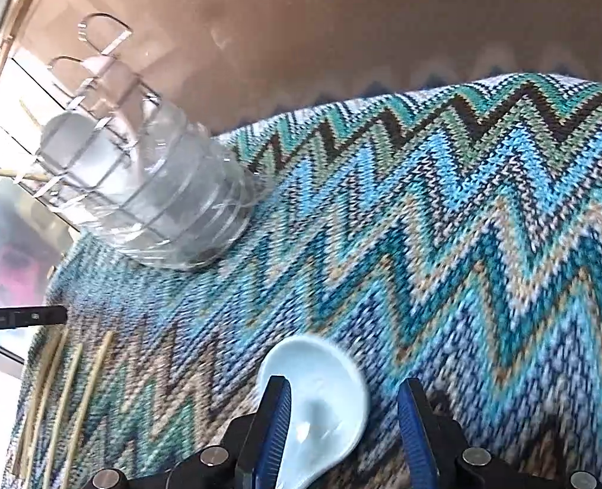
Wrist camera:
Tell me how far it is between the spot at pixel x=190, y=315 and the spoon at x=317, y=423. 12.0 centimeters
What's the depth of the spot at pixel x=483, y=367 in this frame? 11.1 centimeters
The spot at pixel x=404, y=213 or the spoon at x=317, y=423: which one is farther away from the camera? the spot at pixel x=404, y=213
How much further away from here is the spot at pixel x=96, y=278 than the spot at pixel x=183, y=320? 11.9 centimeters
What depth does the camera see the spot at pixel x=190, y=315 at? 21.8 centimeters
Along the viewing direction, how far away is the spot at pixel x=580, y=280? 10.3 centimeters
